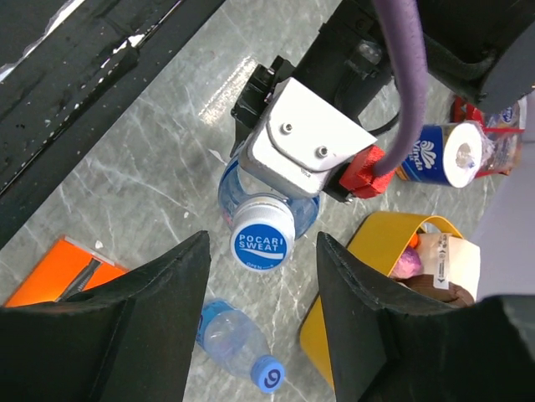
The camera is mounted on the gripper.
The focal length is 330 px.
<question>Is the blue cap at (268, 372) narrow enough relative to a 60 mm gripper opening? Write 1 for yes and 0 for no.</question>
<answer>1</answer>
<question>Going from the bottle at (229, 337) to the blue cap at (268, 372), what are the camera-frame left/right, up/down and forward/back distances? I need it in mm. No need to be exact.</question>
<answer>46 mm to the right, 15 mm down, 49 mm back</answer>
